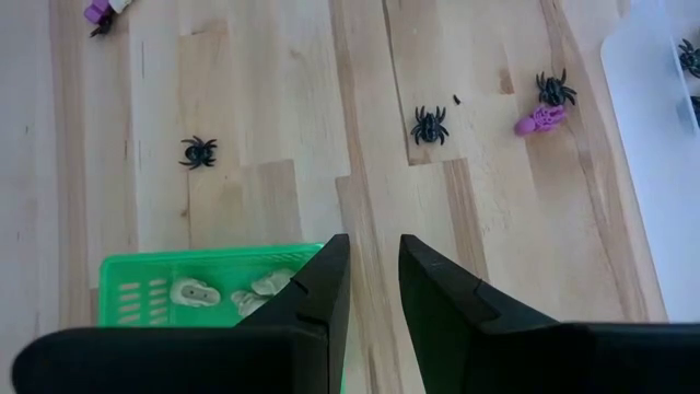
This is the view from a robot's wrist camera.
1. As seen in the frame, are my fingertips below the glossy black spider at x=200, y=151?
yes
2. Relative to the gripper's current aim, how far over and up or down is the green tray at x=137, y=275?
left by 153 millimetres, down by 80 millimetres
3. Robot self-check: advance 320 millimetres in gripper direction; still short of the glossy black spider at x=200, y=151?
no
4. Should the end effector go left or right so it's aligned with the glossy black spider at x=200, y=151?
left
